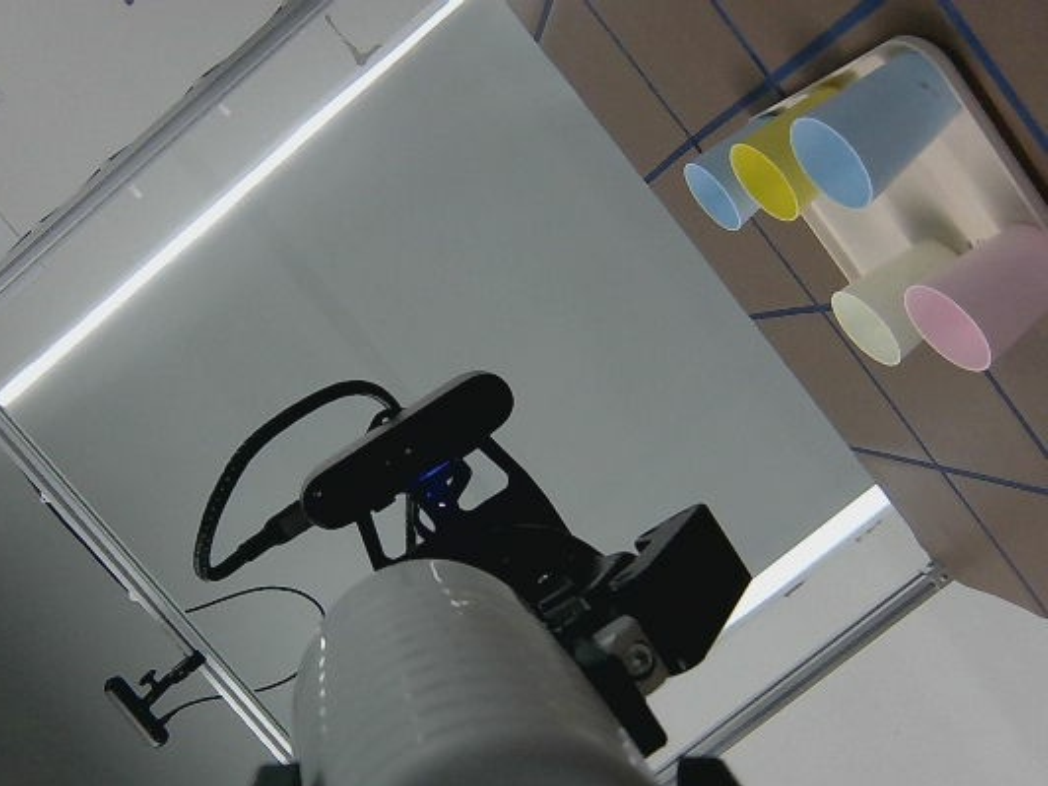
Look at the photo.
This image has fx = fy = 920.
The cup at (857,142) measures 6 cm across.
